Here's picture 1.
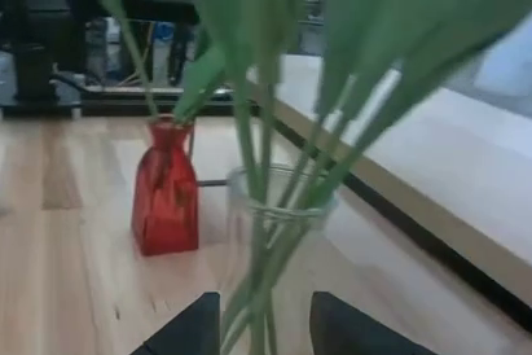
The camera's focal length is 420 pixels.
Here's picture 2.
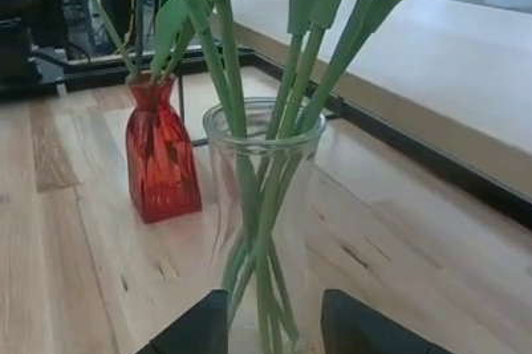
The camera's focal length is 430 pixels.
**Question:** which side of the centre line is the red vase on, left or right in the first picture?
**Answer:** Left.

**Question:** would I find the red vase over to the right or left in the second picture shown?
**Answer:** Left.

